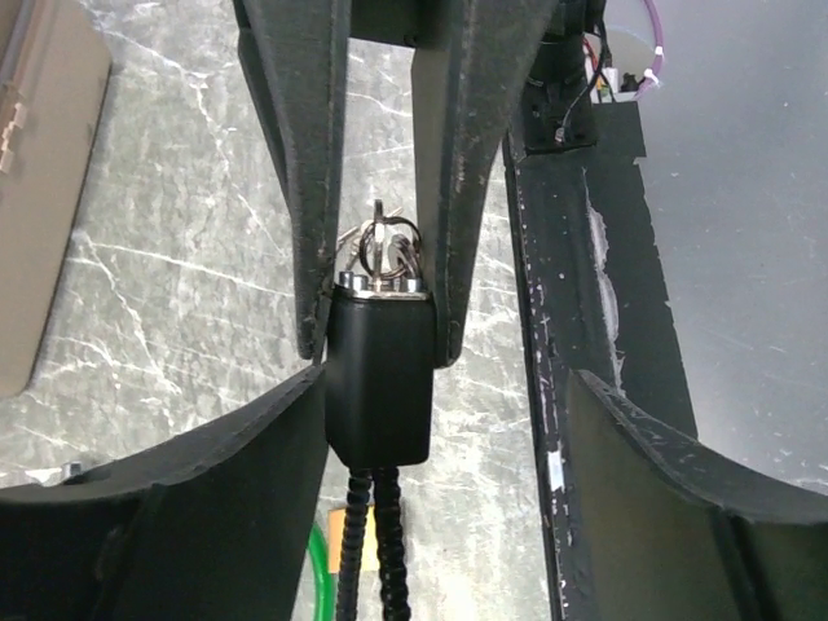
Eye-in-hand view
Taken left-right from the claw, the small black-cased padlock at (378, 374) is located 11 millimetres left.
